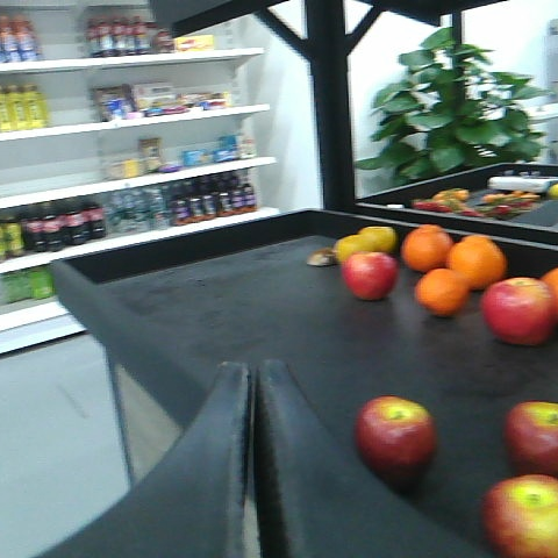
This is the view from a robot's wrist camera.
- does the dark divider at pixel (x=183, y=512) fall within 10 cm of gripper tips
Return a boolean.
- True
